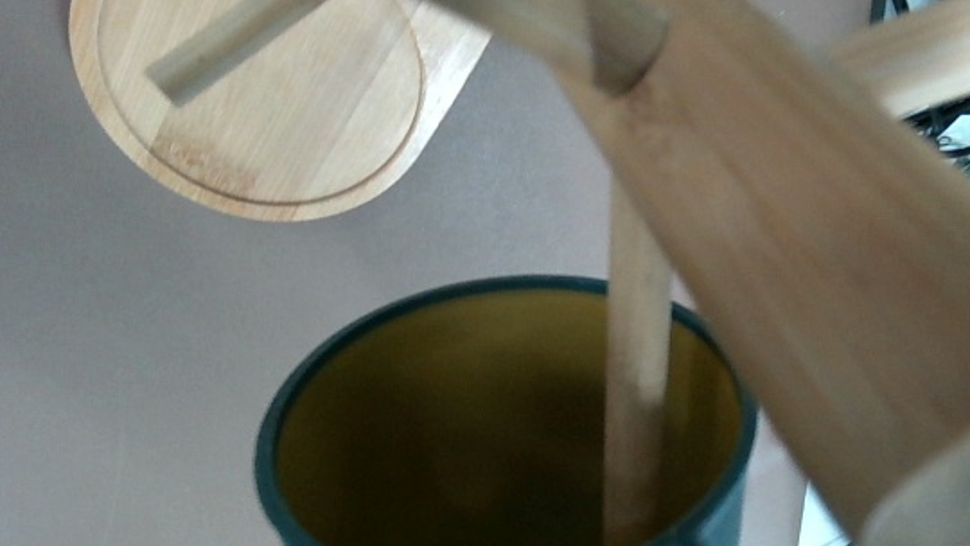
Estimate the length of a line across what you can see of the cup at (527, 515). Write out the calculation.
Real size ≈ 6.7 cm
Opposite edges: (268, 515), (739, 515)
Apparent size = 739 - 268 = 471 px
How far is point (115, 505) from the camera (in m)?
0.44
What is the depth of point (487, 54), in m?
0.31
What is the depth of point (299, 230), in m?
0.34
